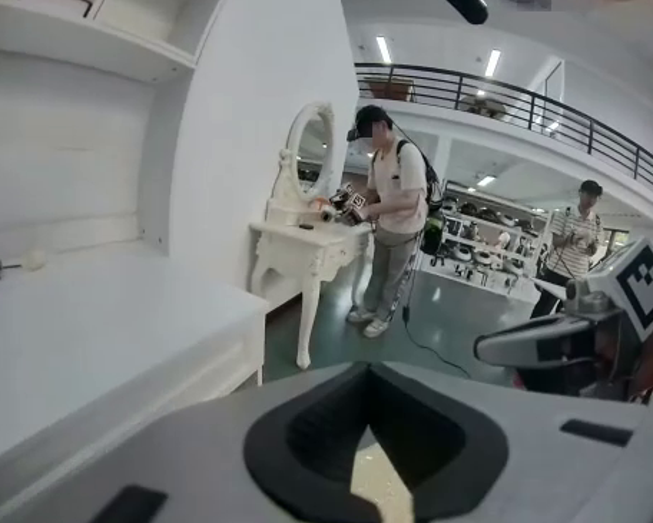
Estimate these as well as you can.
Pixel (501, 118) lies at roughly 2.73 meters from the camera.
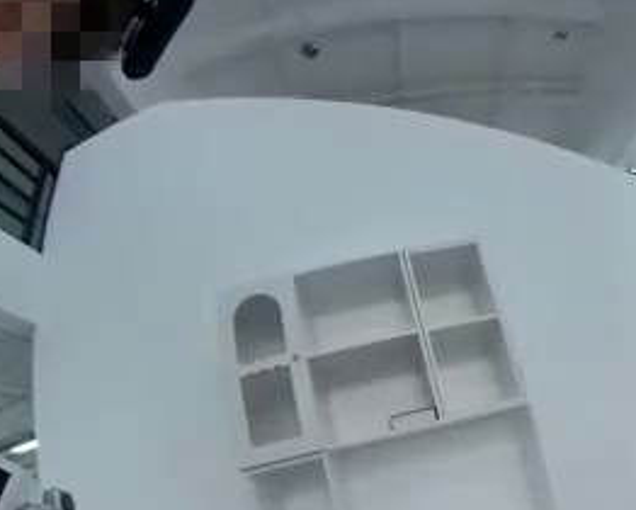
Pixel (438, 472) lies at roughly 1.11 meters from the camera.
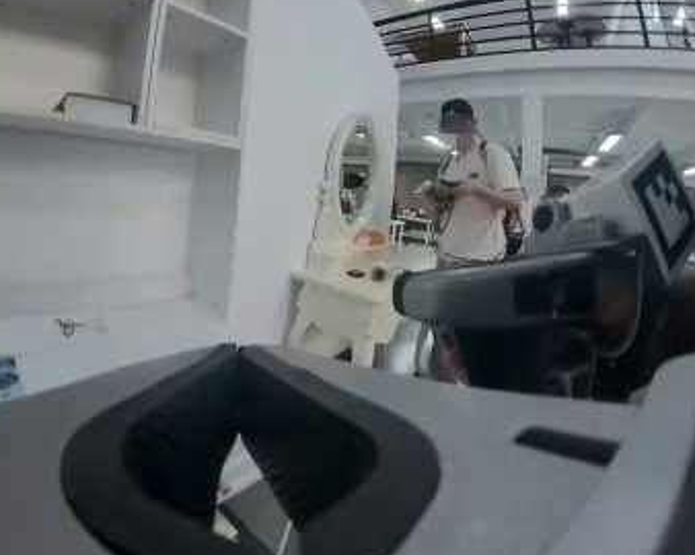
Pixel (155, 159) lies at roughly 0.76 meters from the camera.
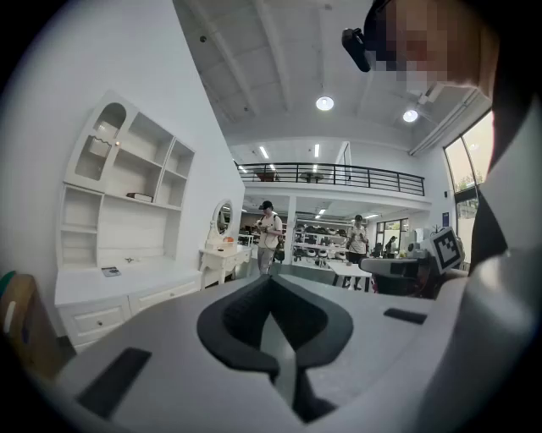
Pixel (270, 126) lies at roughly 4.84 meters from the camera.
